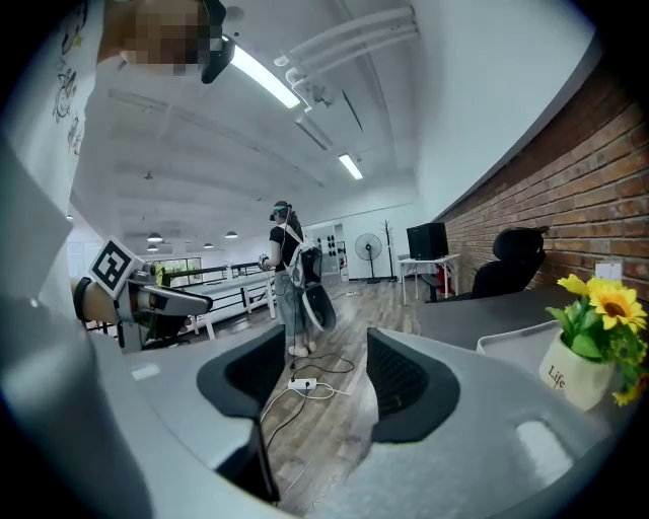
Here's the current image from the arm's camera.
| point-to-point distance point column 350, row 288–point column 298, row 149 (meters) | 3.38 |
| point-to-point distance point column 364, row 168–point column 357, row 206 (meters) | 1.04 |
| point-to-point distance point column 419, row 241–point column 445, row 219 (meters) | 0.89 |
| point column 350, row 288 distance from lens (meters) | 3.79 |
| farther-by point column 364, row 168 vs point column 419, row 241 (meters) | 1.68 |
| depth at point column 237, row 124 (meters) | 1.85 |
| farther target (point column 298, row 149, point column 357, row 206) | point column 357, row 206 |
| point column 445, row 219 range from camera (meters) | 2.11 |
